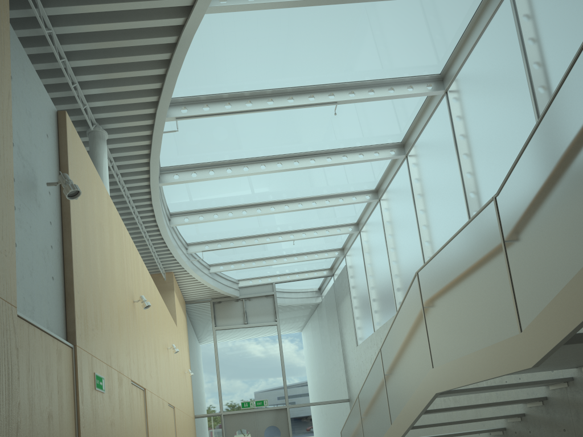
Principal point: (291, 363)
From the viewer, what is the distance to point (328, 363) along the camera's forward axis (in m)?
15.0

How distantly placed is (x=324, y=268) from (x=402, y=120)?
7.52 m

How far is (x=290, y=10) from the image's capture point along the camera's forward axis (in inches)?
217

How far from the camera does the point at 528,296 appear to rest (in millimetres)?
3164

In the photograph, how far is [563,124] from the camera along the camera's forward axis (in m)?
2.71

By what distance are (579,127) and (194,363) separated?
507 inches

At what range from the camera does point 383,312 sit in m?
11.0

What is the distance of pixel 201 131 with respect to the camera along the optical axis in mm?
7401

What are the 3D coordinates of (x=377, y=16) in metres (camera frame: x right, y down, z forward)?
(1.03, -4.18, 5.83)

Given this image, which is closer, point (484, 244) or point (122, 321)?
point (484, 244)

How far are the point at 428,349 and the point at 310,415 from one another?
397 inches

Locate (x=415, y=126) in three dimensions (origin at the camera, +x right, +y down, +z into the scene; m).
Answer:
(2.13, -4.06, 8.28)

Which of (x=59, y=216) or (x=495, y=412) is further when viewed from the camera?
(x=495, y=412)

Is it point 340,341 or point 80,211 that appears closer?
point 80,211

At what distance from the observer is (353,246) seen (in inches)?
509

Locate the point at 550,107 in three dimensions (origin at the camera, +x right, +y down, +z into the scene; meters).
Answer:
(1.50, -1.48, 2.79)

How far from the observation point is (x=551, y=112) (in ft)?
9.15

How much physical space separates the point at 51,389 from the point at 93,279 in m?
1.58

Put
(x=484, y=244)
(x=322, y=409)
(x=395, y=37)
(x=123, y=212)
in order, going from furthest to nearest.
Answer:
(x=322, y=409)
(x=123, y=212)
(x=395, y=37)
(x=484, y=244)

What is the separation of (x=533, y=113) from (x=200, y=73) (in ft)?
13.3

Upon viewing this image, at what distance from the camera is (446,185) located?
744cm

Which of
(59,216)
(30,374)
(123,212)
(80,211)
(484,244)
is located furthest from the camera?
(123,212)

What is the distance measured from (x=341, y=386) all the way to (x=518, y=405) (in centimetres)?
903
